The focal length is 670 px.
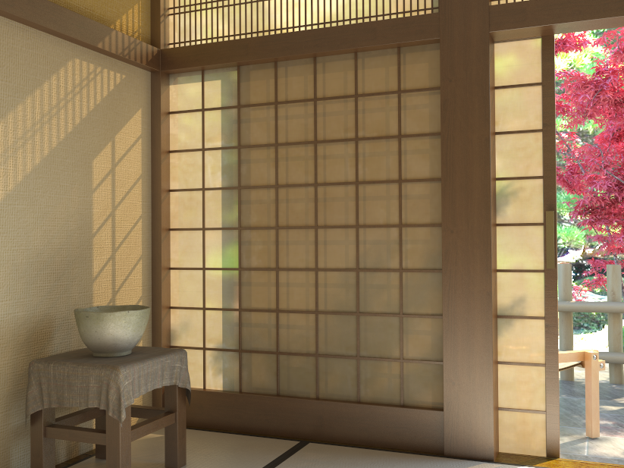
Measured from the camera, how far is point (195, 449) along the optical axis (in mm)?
3720

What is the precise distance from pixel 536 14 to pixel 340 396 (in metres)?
2.32

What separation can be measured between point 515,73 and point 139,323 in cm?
235

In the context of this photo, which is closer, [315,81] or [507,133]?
[507,133]

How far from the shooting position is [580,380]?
20.8 feet

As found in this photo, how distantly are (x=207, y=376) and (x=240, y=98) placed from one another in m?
1.74

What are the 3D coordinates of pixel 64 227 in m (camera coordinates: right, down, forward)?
(-1.31, -0.04, 3.60)

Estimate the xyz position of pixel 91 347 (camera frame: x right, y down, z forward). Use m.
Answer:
(-1.05, 0.54, 3.23)

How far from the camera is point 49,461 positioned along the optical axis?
10.5 feet

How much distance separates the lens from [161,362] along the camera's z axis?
3.26 metres

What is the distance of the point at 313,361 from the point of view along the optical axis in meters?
3.95

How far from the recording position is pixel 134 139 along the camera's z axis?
4141mm

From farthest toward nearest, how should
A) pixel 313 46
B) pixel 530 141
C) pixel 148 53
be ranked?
pixel 148 53 → pixel 313 46 → pixel 530 141

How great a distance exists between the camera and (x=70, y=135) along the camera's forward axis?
12.0 feet

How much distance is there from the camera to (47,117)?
3496 millimetres

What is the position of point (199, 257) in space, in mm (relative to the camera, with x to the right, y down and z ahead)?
(-706, 148, 4255)

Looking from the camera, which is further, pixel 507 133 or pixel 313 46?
pixel 313 46

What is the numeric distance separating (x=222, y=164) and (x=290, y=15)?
0.99 metres

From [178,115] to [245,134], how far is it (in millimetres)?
506

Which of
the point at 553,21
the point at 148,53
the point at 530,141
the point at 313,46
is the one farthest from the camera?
the point at 148,53

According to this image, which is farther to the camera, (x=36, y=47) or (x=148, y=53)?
(x=148, y=53)

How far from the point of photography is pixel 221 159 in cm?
420

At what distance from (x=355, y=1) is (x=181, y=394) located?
2.38 metres
